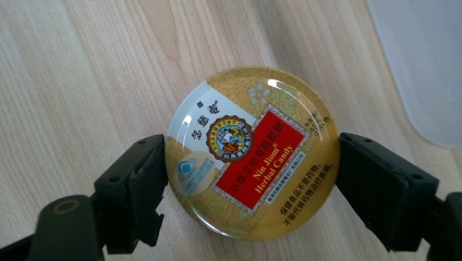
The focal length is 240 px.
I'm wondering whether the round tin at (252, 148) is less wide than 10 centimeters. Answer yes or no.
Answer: Yes.
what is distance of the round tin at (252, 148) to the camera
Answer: 79 millimeters.
